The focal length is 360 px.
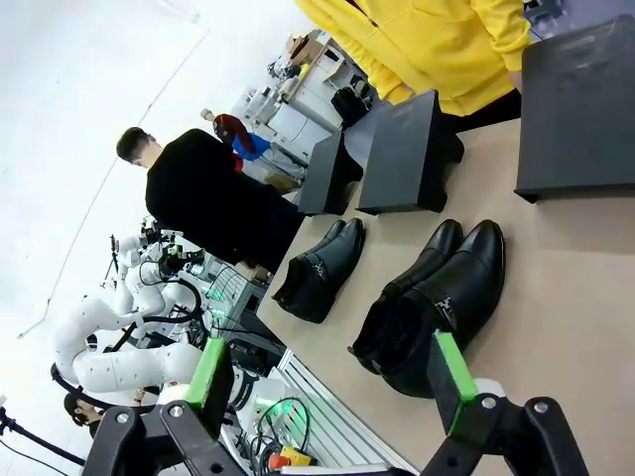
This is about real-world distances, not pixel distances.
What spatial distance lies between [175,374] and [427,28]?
1.06 meters

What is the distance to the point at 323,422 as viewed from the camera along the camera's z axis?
836mm

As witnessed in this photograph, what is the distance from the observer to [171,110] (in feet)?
14.54

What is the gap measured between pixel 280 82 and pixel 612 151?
472.6 cm

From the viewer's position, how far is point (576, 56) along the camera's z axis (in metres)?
0.34

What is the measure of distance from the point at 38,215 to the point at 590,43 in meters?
5.36

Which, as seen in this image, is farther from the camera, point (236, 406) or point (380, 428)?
point (236, 406)

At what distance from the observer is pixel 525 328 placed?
383 millimetres

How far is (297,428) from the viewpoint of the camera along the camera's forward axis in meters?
0.92

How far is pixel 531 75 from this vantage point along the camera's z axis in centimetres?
42.1

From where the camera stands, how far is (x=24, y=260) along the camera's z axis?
3.72 meters

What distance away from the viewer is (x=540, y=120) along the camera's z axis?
40.1 cm

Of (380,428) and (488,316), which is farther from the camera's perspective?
(380,428)

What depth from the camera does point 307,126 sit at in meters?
4.47

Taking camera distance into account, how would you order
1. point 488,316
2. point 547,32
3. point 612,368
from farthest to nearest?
point 547,32
point 488,316
point 612,368

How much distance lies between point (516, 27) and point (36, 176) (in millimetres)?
5161

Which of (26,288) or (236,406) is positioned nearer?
(236,406)

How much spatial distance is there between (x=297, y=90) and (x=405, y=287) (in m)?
3.96

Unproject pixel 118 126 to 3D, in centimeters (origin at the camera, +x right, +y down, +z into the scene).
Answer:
(-267.0, -158.9, 409.7)

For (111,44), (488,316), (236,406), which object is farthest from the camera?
(111,44)

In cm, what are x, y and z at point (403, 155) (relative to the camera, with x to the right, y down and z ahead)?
(16.9, -18.1, 69.0)

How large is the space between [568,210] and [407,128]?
38.7 centimetres

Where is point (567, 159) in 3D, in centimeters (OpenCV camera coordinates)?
(30.1, -10.5, 35.4)
